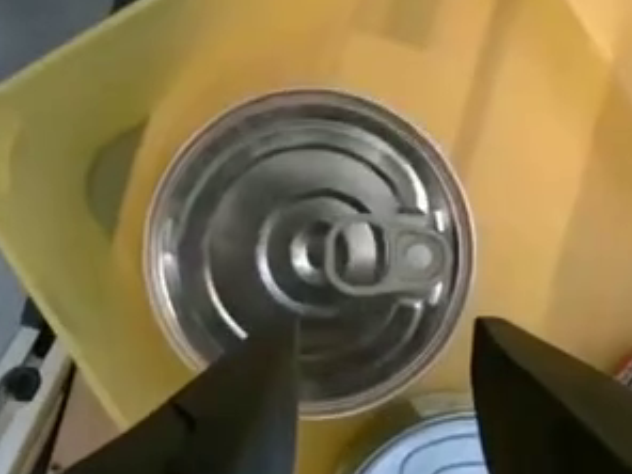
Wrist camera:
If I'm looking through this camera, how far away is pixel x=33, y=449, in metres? Close to 0.203 m.
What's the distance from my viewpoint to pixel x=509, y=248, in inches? 8.8 in from the camera.
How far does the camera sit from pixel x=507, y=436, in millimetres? Its depth is about 90 mm.
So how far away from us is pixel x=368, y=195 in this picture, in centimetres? The depth is 17.7 cm.
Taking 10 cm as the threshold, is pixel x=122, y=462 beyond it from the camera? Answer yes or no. No.
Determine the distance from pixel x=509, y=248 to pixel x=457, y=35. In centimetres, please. About 7.1 cm apart.
